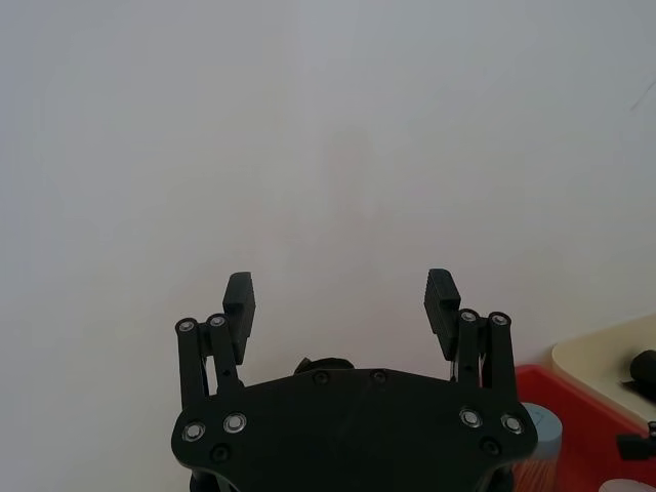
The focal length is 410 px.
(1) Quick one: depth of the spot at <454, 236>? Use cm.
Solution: 40.7 cm
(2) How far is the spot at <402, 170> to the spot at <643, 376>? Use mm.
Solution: 424 mm
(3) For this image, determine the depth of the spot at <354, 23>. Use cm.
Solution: 32.1 cm
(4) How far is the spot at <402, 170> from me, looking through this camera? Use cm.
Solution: 36.7 cm
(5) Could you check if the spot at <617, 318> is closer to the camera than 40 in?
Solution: yes
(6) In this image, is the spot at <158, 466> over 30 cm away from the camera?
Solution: yes
